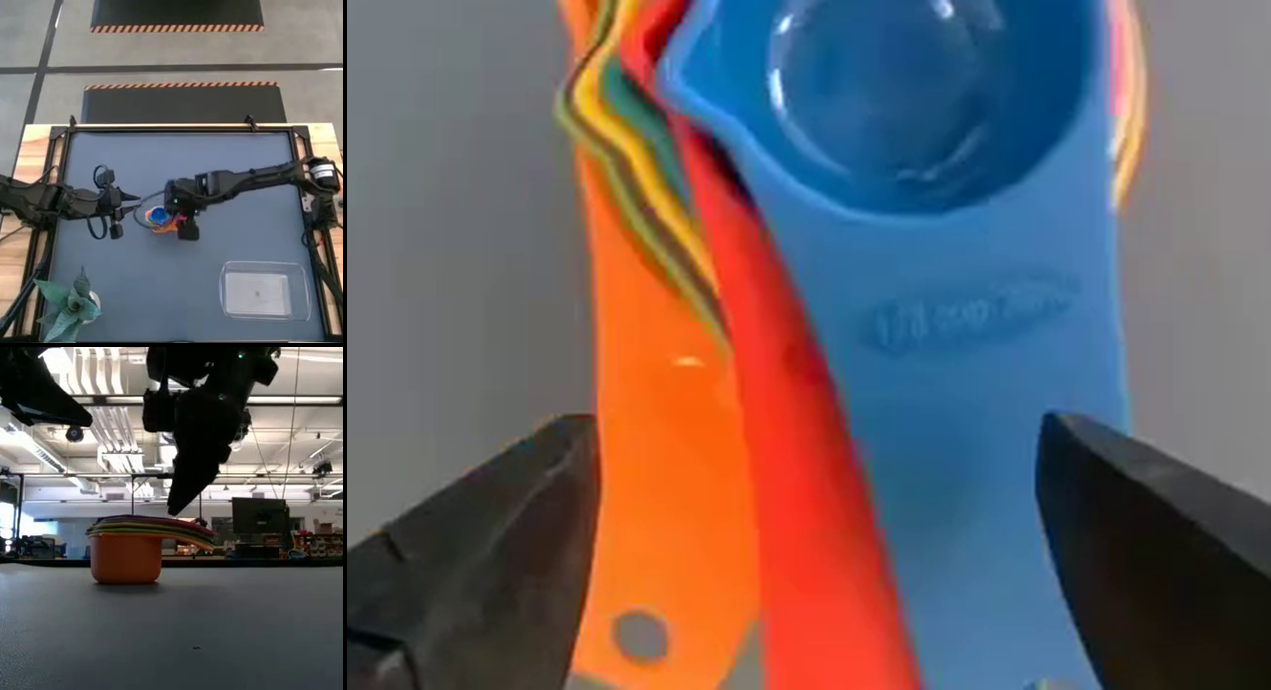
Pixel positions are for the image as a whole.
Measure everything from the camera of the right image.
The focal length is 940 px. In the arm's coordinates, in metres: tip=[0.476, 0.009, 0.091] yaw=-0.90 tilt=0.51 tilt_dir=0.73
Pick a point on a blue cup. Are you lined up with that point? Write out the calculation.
Blue cup: at (909, 67)
Spot straight below the gripper: (844, 471)
Error right in the picture ≈ 0.010 m
Error up in the picture ≈ 0.055 m
Picture right, in the arm's axes = (cos(yaw), sin(yaw)) = (cos(-0.90), sin(-0.90)) = (0.622, -0.783)
Picture up, in the arm's axes = (-sin(yaw), cos(yaw)) = (0.783, 0.622)
Move = error right * picture right + error up * picture up = 0.010 * (0.622, -0.783) + 0.055 * (0.783, 0.622) = (0.049, 0.026) m
Target = tip + move = (0.476, 0.009) + (0.049, 0.026) = (0.525, 0.035) m
Length of the move = sqrt(0.049^2 + 0.026^2) = 0.055 m
Lined up (within 0.02 m)? 0.055 >= 0.02, so no
